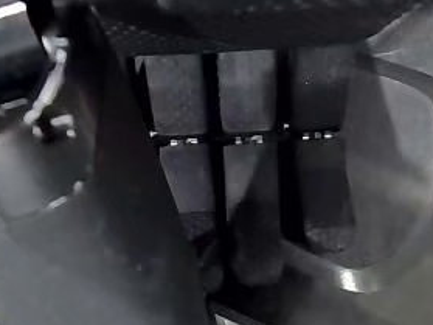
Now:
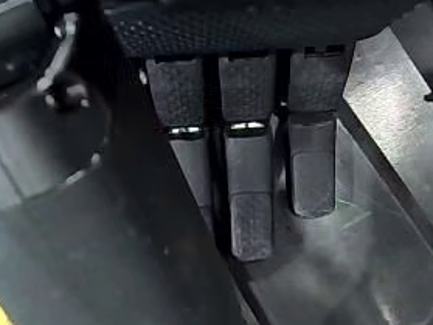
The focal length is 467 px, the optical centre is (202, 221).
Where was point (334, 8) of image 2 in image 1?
on the gripper
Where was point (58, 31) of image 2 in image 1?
on the gripper
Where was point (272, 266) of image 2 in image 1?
hidden
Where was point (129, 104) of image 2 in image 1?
on the gripper
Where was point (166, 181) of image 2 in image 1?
on the gripper
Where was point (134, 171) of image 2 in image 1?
on the gripper
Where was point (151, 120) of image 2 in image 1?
on the gripper
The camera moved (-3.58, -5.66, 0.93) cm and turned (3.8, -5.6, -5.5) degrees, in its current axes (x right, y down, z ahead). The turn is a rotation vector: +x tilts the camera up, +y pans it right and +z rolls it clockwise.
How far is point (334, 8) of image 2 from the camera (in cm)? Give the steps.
In image 1: it moves with the camera, so can't triangulate
Estimated depth ~ 6.9 cm
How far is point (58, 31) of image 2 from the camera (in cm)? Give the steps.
In image 1: it moves with the camera, so can't triangulate
Estimated depth ~ 5.9 cm
